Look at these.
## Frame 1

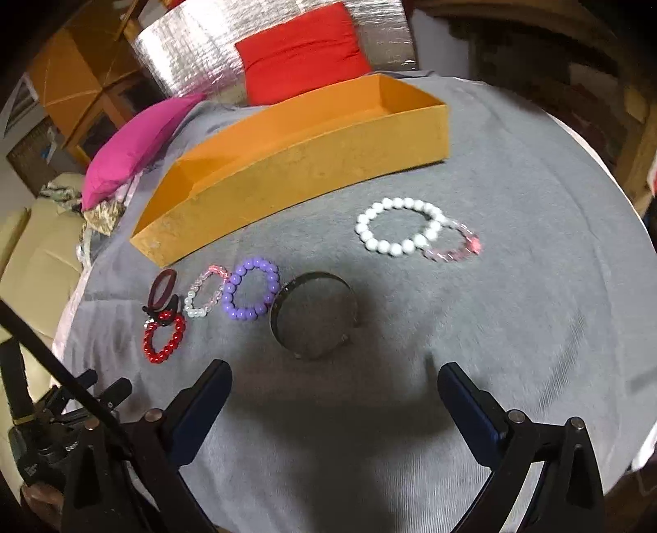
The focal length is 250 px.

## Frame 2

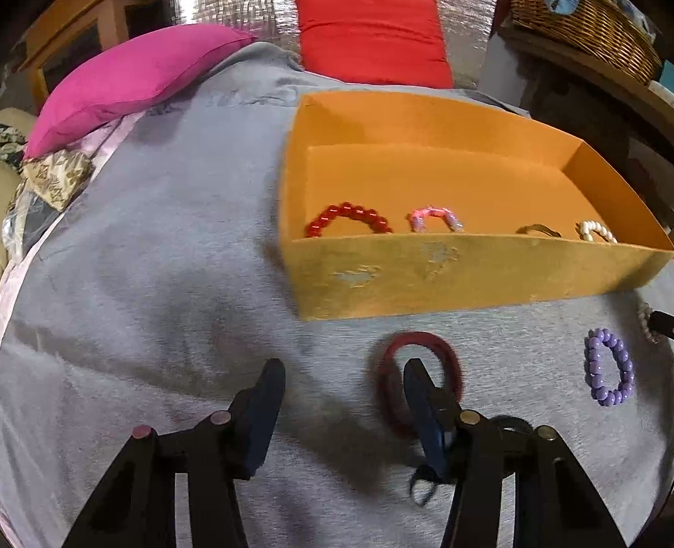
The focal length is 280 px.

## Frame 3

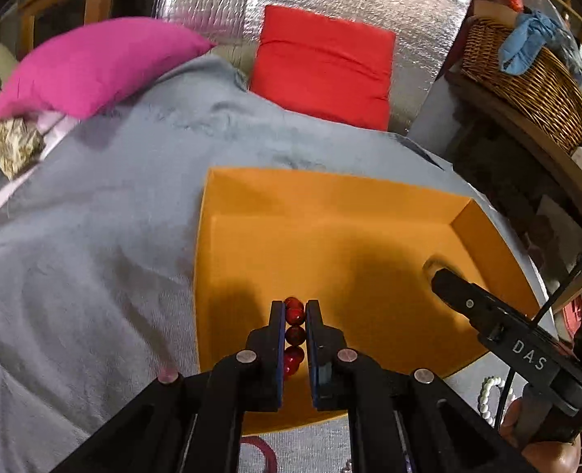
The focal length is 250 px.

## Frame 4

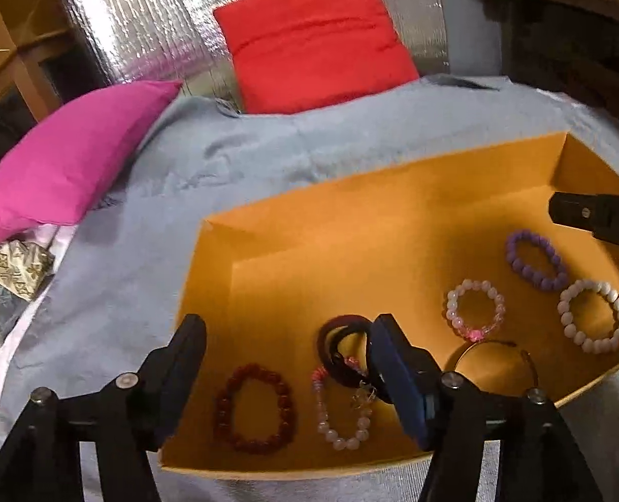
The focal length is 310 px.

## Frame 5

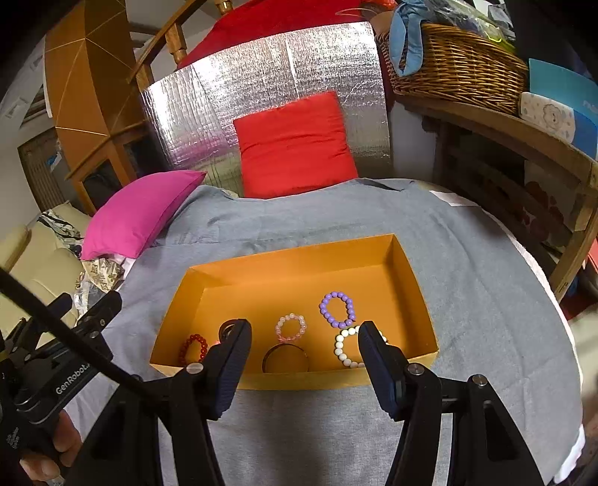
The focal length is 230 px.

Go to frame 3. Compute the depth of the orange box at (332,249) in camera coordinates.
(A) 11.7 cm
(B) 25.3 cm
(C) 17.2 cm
(B) 25.3 cm
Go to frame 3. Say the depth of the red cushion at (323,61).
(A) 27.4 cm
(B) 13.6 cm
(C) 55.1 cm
(C) 55.1 cm
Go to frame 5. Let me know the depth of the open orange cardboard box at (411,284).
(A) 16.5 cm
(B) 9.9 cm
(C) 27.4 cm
(C) 27.4 cm
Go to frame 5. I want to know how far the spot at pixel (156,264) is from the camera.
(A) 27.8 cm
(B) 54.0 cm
(B) 54.0 cm
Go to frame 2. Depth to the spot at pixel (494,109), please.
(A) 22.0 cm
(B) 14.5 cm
(A) 22.0 cm
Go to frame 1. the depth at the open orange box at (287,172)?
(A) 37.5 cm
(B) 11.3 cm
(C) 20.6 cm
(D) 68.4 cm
(C) 20.6 cm
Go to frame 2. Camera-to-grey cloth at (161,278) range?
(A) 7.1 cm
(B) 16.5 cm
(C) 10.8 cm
(B) 16.5 cm
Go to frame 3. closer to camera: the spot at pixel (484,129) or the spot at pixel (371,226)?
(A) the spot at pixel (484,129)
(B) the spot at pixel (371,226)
(B) the spot at pixel (371,226)
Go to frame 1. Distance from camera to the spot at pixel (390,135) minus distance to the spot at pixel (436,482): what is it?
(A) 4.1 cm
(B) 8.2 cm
(B) 8.2 cm
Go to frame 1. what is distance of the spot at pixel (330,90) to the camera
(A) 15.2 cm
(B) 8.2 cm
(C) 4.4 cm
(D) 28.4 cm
(D) 28.4 cm
